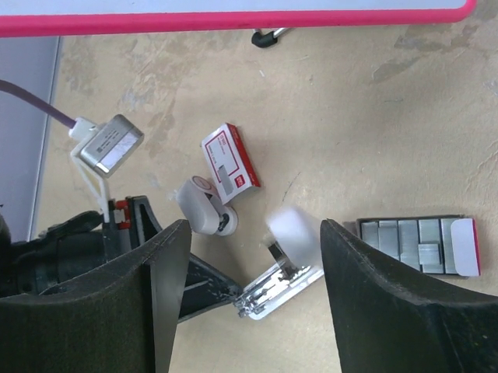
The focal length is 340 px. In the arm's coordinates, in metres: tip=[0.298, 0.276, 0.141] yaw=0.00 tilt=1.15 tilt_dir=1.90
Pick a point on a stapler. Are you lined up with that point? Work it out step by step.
Stapler: at (280, 288)
Where the gripper would land if lowered straight down: (358, 232)
Gap right in the picture ~ -0.060 m
Gap up in the picture ~ -0.045 m
Picture right, in the arm's axes = (cos(yaw), sin(yaw)) = (cos(0.00), sin(0.00)) = (1.000, 0.000)
Picture up, in the arm's axes = (-sin(yaw), cos(yaw)) = (0.000, 1.000)
Move = gap right * picture right + gap up * picture up = -0.060 * (1.000, 0.000) + (-0.045) * (0.000, 1.000) = (-0.060, -0.045) m
Target = tip + move = (0.298, 0.276) + (-0.060, -0.045) = (0.238, 0.231) m
Length of the move = sqrt((-0.060)**2 + (-0.045)**2) = 0.075 m
Lined up (within 0.02 m)? 0.075 >= 0.02, so no
